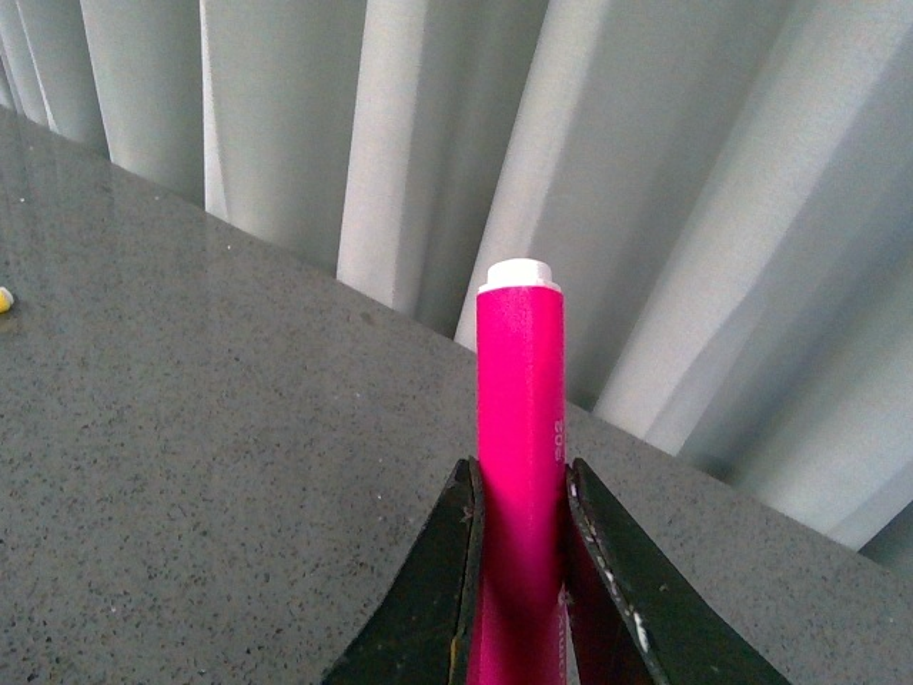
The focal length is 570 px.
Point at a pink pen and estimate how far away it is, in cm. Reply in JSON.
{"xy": [518, 638], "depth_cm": 8.7}
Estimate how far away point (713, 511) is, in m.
0.366
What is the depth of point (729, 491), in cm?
38.5
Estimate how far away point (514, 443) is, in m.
0.090
